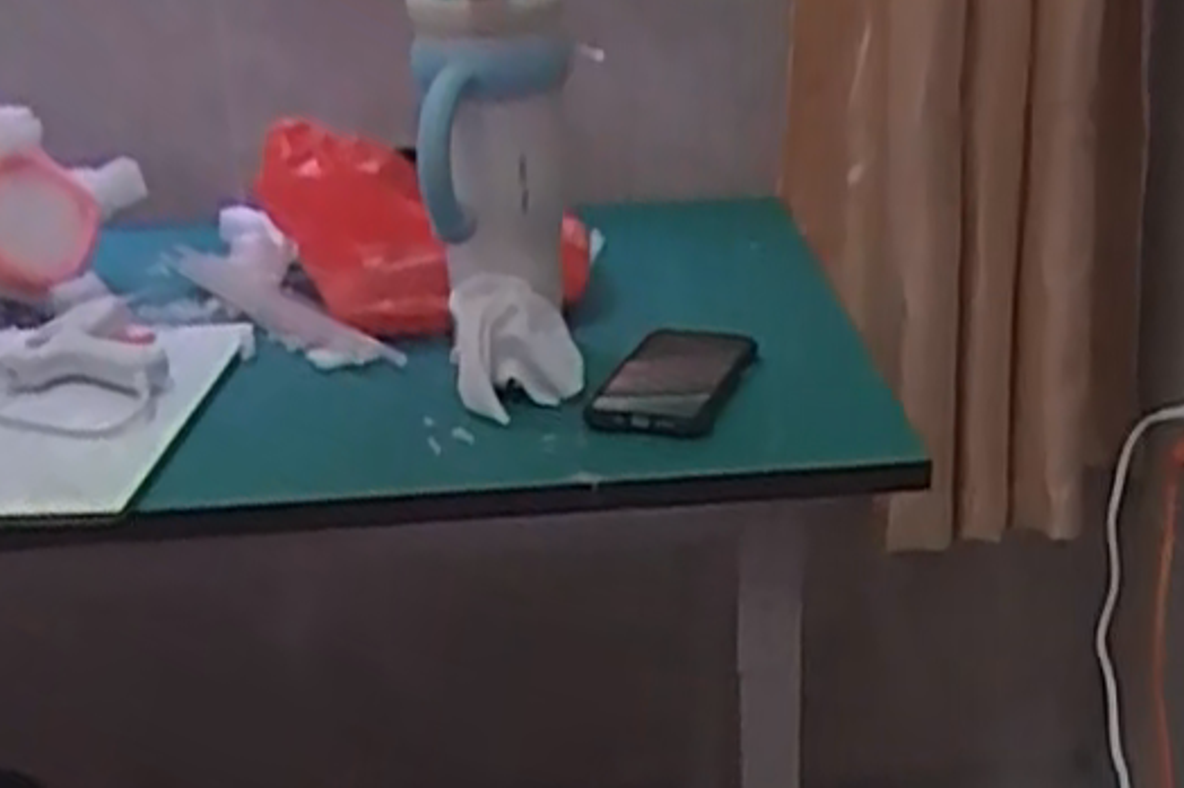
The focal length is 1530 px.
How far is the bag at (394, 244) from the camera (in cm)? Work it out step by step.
Edges: (257, 175), (583, 295)
True size ≈ 25.5 cm
Size in the image = √((583 − 257)² + (295 − 175)²) = 347 px
Distance from the camera = focal length × true size ÷ size in the image = 1530 × 25.5 ÷ 347 = 112.4 cm
